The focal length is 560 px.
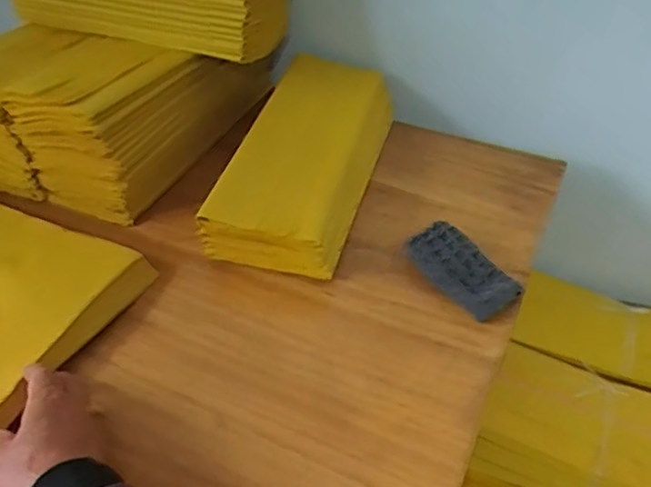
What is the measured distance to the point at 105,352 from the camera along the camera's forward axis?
480 mm

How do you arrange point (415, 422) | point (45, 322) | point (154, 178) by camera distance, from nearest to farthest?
point (415, 422) < point (45, 322) < point (154, 178)

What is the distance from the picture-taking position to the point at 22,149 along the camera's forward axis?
1.882 ft

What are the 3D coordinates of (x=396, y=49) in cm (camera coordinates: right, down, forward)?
(10.3, -28.1, 81.1)

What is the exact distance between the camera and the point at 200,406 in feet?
1.449

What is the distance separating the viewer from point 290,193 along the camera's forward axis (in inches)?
21.42

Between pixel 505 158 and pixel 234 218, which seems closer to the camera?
pixel 234 218

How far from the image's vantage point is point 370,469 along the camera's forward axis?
40.4 centimetres

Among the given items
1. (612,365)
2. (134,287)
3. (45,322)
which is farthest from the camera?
(612,365)

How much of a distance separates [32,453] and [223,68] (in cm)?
45.6

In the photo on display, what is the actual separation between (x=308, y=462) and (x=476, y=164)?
39.3cm

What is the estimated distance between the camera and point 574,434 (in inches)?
24.22

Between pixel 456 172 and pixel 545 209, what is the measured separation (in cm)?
10.4

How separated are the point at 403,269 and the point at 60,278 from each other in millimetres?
316

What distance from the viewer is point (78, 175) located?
1.856 ft

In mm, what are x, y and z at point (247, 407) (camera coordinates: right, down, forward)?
(-61, 128, 437)

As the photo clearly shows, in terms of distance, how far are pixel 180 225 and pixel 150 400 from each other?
20.3 cm

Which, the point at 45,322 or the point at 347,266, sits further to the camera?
the point at 347,266

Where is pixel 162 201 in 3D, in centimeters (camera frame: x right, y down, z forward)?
(-18.5, -4.8, 63.6)

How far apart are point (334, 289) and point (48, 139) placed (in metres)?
0.307

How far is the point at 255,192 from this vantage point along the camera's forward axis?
53.6 cm

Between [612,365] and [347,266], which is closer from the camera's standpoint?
[347,266]

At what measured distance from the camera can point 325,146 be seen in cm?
59.0
